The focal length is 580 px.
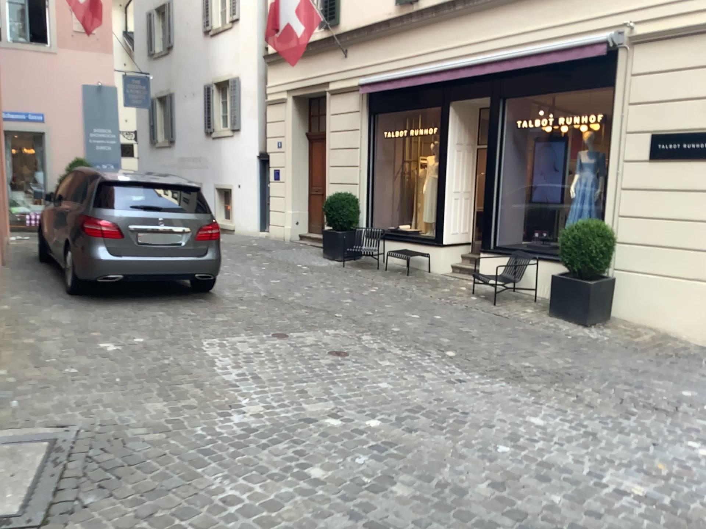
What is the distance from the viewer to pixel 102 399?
143 inches

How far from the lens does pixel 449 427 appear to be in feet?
12.0

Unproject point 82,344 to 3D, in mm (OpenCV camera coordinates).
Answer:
(-2176, 656, 4797)

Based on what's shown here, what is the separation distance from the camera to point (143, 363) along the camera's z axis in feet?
14.6

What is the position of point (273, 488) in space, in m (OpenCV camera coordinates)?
(-0.34, 1.02, 2.67)

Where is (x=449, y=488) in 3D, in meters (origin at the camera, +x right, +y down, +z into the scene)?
(0.50, 1.08, 2.83)

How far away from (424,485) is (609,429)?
1.73 m

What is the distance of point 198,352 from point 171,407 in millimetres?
1295

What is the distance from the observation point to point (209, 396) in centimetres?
383

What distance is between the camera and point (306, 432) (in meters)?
3.36

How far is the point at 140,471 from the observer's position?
2.74 m

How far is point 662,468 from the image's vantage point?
3.32 meters

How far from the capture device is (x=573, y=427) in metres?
3.87

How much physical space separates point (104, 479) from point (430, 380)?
8.74ft

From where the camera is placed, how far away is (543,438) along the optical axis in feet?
11.8
